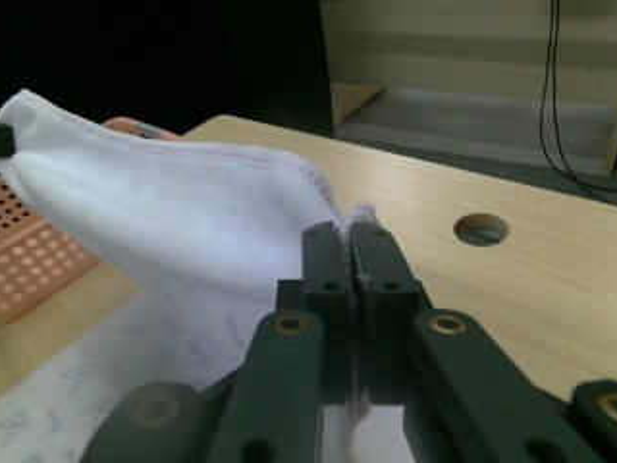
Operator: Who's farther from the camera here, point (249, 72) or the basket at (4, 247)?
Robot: point (249, 72)
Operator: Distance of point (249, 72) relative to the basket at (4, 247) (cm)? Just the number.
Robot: 102.6
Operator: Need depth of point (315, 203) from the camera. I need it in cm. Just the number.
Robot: 11.9
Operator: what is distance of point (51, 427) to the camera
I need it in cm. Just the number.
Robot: 34.3
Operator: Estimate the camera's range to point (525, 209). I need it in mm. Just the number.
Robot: 411
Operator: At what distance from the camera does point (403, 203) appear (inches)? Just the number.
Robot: 18.2
